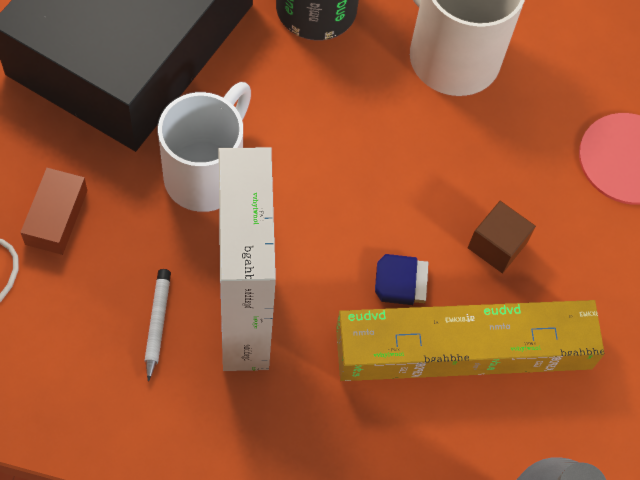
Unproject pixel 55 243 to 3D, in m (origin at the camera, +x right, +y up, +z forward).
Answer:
(-0.212, -0.003, 0.982)

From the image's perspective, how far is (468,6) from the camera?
1098mm

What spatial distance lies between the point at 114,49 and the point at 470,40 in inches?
11.46

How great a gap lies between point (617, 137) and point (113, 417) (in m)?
0.494

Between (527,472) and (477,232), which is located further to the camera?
(477,232)

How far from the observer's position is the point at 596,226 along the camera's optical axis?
40.99 inches

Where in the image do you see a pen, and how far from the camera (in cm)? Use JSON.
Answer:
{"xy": [157, 321], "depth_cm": 96.9}

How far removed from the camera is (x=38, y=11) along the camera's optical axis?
1.005m

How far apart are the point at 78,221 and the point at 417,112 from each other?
0.308 meters

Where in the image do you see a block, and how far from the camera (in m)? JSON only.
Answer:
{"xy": [501, 236], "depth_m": 0.991}

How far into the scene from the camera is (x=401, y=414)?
0.961 metres

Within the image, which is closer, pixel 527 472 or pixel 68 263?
pixel 527 472

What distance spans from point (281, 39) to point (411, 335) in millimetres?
314

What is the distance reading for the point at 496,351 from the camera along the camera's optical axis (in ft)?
3.107

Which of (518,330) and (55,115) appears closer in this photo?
(518,330)

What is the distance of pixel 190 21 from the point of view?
39.79 inches

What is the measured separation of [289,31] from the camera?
1.105m

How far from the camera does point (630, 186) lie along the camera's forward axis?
3.461ft

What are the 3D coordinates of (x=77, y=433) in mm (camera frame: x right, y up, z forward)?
(-186, -148, 938)
